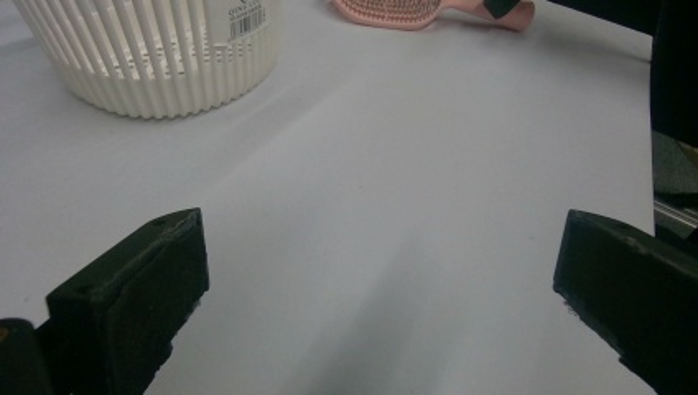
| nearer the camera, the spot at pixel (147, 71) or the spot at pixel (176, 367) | The spot at pixel (176, 367). |
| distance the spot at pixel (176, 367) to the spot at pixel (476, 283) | 0.144 m. |
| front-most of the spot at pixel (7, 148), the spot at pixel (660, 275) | The spot at pixel (660, 275). |
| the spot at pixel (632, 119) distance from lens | 0.314 m. |
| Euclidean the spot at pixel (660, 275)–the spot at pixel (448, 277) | 0.124 m. |
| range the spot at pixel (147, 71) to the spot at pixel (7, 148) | 0.089 m. |
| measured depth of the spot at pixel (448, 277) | 0.185 m. |
